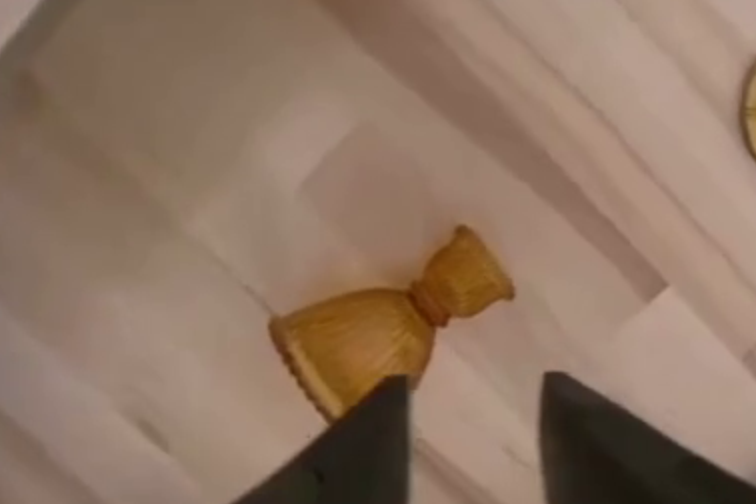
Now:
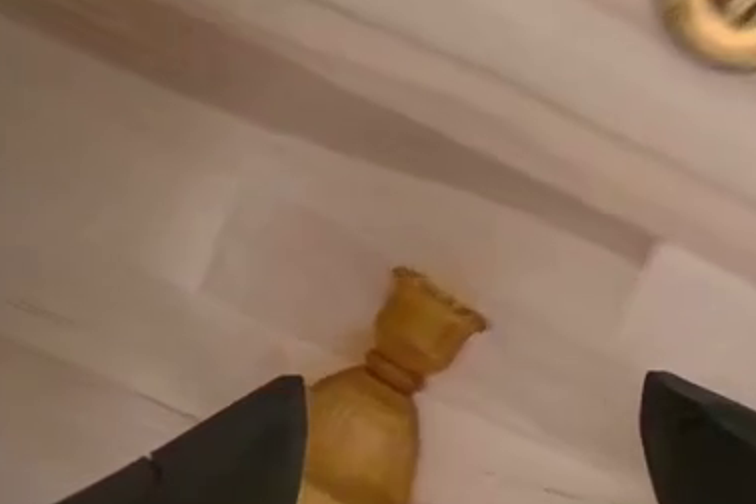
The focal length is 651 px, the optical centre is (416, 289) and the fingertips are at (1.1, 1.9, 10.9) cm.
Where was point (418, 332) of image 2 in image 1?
[458, 280]
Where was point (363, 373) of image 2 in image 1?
[403, 296]
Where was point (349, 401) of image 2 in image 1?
[384, 315]
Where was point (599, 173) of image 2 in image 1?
[642, 215]
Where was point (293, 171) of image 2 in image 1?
[403, 118]
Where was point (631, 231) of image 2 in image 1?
[649, 270]
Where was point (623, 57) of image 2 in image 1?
[697, 132]
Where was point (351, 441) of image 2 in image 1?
[370, 348]
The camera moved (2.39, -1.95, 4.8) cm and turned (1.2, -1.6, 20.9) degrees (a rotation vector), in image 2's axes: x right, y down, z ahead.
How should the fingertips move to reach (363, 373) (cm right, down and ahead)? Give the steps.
In image 1: (403, 296)
Lens distortion: small
Corrected for the turn = (403, 296) rotated by (-1.2, 1.6, -20.9) degrees = (427, 310)
Disparity in x = 427 - 363 = 64 px
Pixels from centre = 427 - 416 = 11 px
Depth = (focal length × move right - pixels from centre × move ahead) / disparity = (651 × 2.39 - 11 × 4.8) / 64 = (1555.89 - 52.8) / 64 = 1503.09 / 64 = 23.5 cm
Right of the camera = (x - centre x) × depth / focal length = (363 - 416) × 23.5 / 651 = -1.9 cm
Down from the camera = (y - centre y) × depth / focal length = (373 - 289) × 23.5 / 651 = 3.0 cm
Offset = (right, down, depth) - fingertips = (-1.9, 3.0, 23.5) - (1.1, 1.9, 10.9) = (-3.0, 1.1, 12.6) cm
Between the fingers? no
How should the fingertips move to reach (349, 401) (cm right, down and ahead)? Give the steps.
In image 1: (384, 315)
Lens distortion: small
Corrected for the turn = (384, 315) rotated by (-1.2, 1.6, -20.9) degrees = (416, 335)
Disparity in x = 416 - 349 = 67 px
Pixels from centre = 416 - 416 = 0 px
Depth = (focal length × move right - pixels from centre × move ahead) / disparity = (651 × 2.39 - 0 × 4.8) / 67 = (1555.89 - 0) / 67 = 1555.89 / 67 = 23.2 cm
Right of the camera = (x - centre x) × depth / focal length = (349 - 416) × 23.2 / 651 = -2.4 cm
Down from the camera = (y - centre y) × depth / focal length = (401 - 289) × 23.2 / 651 = 4.0 cm
Offset = (right, down, depth) - fingertips = (-2.4, 4.0, 23.2) - (1.1, 1.9, 10.9) = (-3.5, 2.1, 12.3) cm
Between the fingers? no
